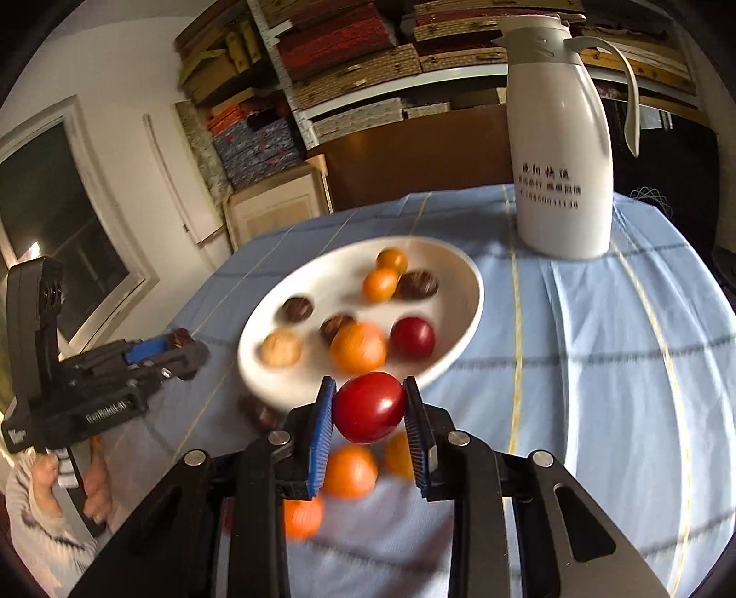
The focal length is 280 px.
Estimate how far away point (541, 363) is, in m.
0.199
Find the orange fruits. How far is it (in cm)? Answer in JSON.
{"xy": [350, 472], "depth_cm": 15.7}
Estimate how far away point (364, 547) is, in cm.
13.7
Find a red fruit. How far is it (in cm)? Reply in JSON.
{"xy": [370, 406], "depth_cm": 10.9}
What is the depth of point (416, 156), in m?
0.976
